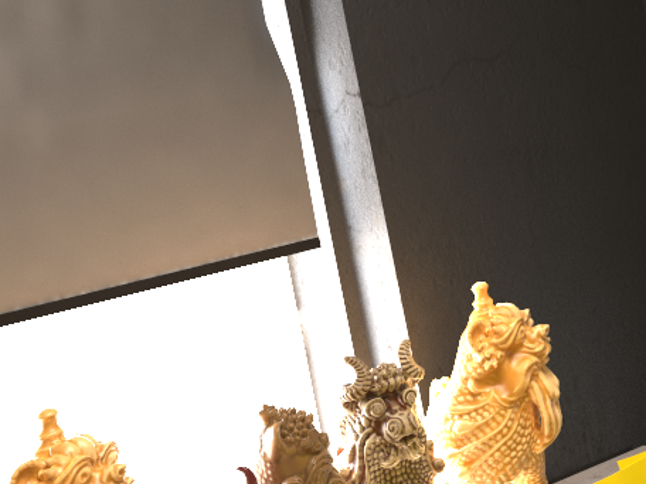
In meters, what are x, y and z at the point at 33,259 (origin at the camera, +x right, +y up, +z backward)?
(-0.70, -0.04, -3.10)

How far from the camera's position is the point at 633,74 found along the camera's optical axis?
3825mm

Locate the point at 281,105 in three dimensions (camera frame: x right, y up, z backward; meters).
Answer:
(-0.12, 0.38, -3.44)

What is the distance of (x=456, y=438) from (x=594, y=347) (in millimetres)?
884

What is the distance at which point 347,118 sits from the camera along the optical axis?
3.40 m

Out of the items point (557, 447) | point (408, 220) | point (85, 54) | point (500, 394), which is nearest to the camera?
point (500, 394)

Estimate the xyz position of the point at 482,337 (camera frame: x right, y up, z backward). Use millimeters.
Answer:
(372, -220, -2947)

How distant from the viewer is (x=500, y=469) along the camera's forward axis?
9.71 ft

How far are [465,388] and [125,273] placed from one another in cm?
91

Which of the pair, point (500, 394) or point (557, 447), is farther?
point (557, 447)

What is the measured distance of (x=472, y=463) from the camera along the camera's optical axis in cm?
297

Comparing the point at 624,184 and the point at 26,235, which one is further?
the point at 624,184

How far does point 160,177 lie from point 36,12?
0.52 meters

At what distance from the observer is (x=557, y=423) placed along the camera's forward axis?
299 cm

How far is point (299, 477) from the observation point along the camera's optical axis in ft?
8.80

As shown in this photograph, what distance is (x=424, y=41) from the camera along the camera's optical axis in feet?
11.3

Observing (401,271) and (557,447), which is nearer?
(401,271)

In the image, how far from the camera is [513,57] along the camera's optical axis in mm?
3588

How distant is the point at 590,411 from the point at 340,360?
74cm

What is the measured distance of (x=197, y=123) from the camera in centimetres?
331

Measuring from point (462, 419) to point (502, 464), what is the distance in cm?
14

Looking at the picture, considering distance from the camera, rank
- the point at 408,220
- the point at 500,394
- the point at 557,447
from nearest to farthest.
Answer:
the point at 500,394 → the point at 408,220 → the point at 557,447

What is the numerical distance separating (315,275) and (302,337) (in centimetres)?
24
